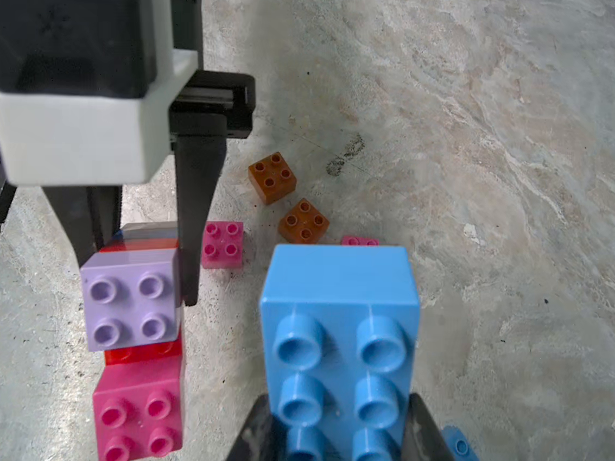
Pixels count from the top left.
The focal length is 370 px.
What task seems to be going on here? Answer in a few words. Picking up and stacking toy bricks
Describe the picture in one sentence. Two grippers hold a light blue and a lavender toy brick over a mottled grey surface, with pink, red, orange-brown and blue bricks nearby.
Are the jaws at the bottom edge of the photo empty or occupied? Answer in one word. Occupied
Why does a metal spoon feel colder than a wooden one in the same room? Metal conducts heat away from your hand faster than wood does.
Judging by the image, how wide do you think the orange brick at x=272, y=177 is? 0.034 metres
